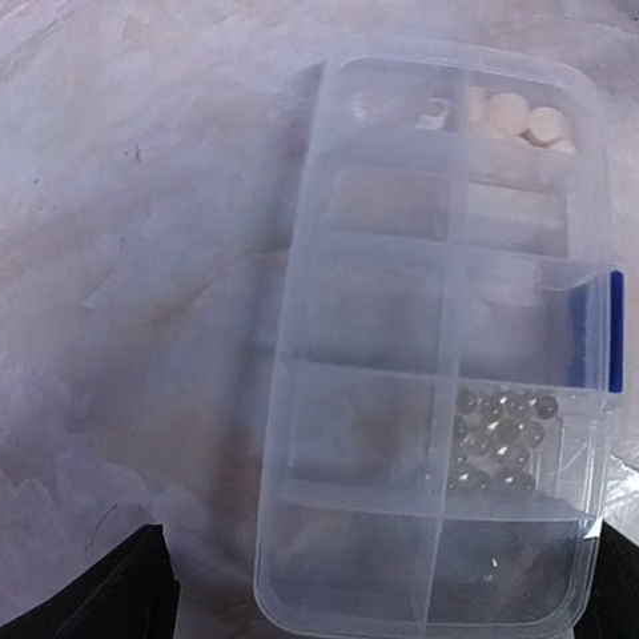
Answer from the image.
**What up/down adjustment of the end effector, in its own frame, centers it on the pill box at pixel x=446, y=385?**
Up 1.1 inches

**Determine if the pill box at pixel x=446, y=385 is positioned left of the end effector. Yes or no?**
No

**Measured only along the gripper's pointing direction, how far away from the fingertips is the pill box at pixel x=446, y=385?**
About 0.9 inches

